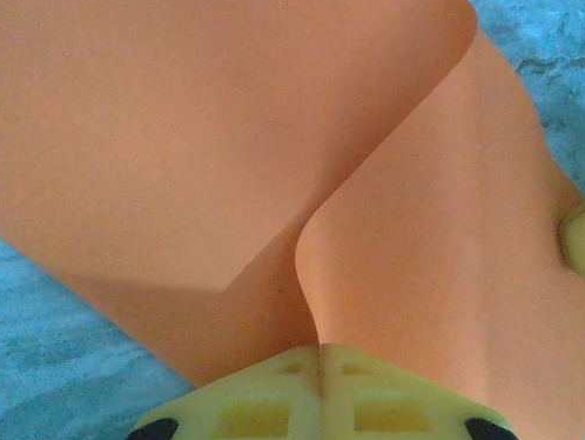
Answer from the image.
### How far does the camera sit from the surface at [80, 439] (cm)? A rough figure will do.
8

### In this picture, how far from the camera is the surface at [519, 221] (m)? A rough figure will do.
0.11

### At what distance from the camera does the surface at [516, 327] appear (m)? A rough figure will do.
0.11

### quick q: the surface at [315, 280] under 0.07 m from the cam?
No

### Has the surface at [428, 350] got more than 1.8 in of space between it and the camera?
Yes

